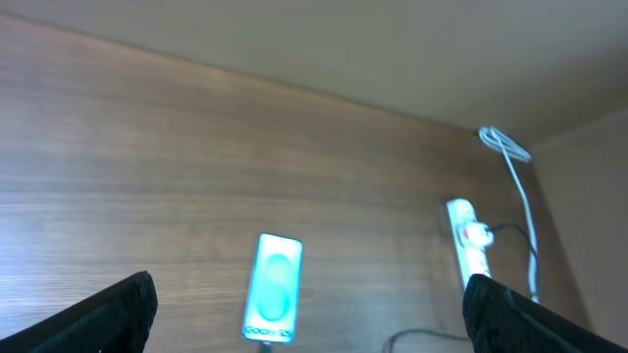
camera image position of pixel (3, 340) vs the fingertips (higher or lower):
lower
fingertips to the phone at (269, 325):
382mm
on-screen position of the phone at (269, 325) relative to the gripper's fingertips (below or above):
below
